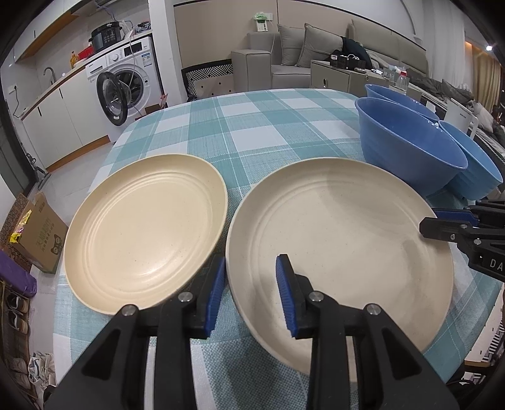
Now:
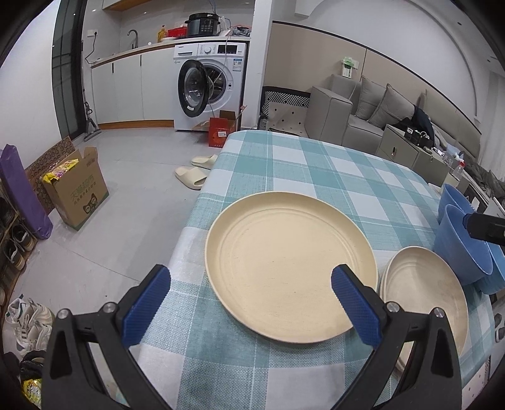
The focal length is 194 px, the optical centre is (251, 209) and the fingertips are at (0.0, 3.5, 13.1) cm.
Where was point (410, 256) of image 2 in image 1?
[313, 174]
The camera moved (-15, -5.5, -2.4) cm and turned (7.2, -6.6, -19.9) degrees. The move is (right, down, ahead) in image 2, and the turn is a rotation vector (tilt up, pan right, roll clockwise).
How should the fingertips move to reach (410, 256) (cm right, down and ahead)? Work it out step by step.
In image 1: (313, 174)
Lens distortion: too large to triangulate
Depth ≈ 20.8 cm
Right of the camera ≈ 23.5 cm
Down from the camera ≈ 7.0 cm
Offset = (right, down, depth) − fingertips = (23.5, 7.0, 20.8) − (0.0, 3.5, 13.1) = (23.5, 3.5, 7.7) cm
If I closed now, would that point be between the fingertips? no
